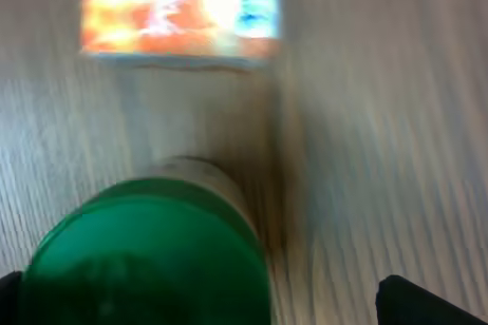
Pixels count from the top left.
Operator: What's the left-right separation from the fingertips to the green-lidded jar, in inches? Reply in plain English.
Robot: Close to 0.6 inches to the left.
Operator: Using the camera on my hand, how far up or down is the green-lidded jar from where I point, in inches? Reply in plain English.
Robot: Jog 0.6 inches up.
